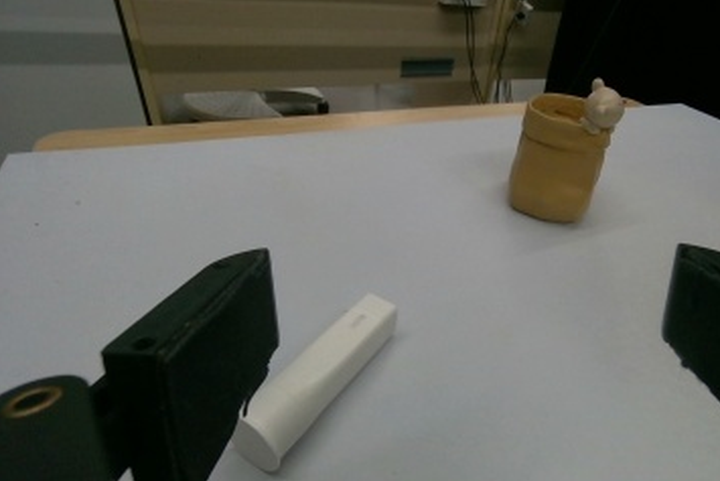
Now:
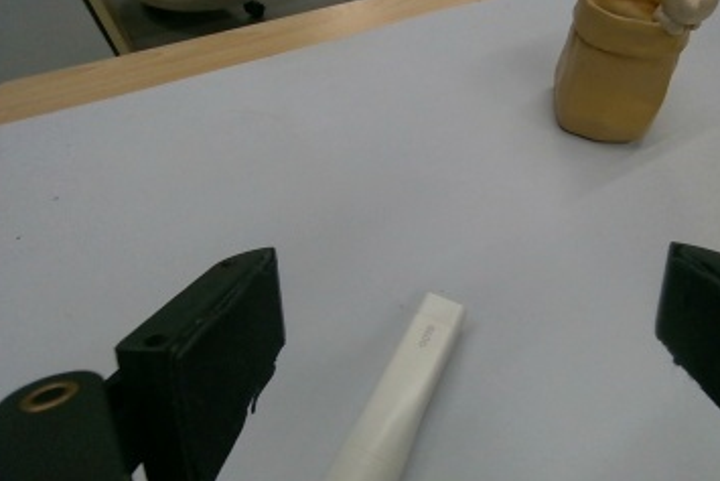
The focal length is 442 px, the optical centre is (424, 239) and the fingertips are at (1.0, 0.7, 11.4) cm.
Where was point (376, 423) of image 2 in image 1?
[299, 377]
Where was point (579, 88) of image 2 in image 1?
[524, 172]
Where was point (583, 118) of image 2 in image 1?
[527, 197]
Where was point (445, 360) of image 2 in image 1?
[373, 349]
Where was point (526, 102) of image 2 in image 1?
[486, 188]
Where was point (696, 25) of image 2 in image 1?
[611, 129]
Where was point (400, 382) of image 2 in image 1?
[327, 350]
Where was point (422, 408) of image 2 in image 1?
[342, 383]
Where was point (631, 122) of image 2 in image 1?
[567, 203]
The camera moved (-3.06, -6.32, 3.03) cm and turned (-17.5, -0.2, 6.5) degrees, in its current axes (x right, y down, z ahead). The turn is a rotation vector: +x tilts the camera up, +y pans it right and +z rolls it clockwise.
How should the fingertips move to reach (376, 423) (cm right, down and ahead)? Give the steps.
In image 1: (299, 377)
Lens distortion: small
Corrected for the turn = (299, 377) rotated by (17.5, 0.2, -6.5) degrees = (315, 250)
Parallax in y = 250 - 423 = -173 px
Pixels from centre = 250 - 239 = 11 px
Depth = (focal length * move down - pixels from centre * move ahead) / parallax = (442 * (-6.32) - 11 * 3.03) / (-173) = (-2793.44 - 33.33) / (-173) = -2826.77 / (-173) = 16.3 cm
Right of the camera = (x - centre x) * depth / focal length = (376 - 424) * 16.3 / 442 = -1.8 cm
Down from the camera = (y - centre y) * depth / focal length = (423 - 239) * 16.3 / 442 = 6.8 cm
From the fingertips = (right, down, depth) - fingertips = (-1.8, 6.8, 16.3) - (1.0, 0.7, 11.4) = (-2.8, 6.1, 4.9) cm
If I closed now, would that point be between the fingertips? no
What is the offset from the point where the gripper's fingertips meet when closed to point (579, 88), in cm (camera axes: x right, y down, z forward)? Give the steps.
In image 1: (524, 172)
Lens distortion: small
Corrected for the turn = (524, 172) rotated by (17.5, 0.2, -6.5) degrees = (519, 10)
Parallax in y = 10 - 88 = -78 px
Pixels from centre = 10 - 239 = -229 px
Depth = (focal length * move down - pixels from centre * move ahead) / parallax = (442 * (-6.32) - (-229) * 3.03) / (-78) = (-2793.44 - (-693.87)) / (-78) = -2099.57 / (-78) = 26.9 cm
Right of the camera = (x - centre x) * depth / focal length = (579 - 424) * 26.9 / 442 = 9.4 cm
Down from the camera = (y - centre y) * depth / focal length = (88 - 239) * 26.9 / 442 = -9.2 cm
From the fingertips = (right, down, depth) - fingertips = (9.4, -9.2, 26.9) - (1.0, 0.7, 11.4) = (8.4, -9.9, 15.5) cm
If I closed now, would that point be between the fingertips? no
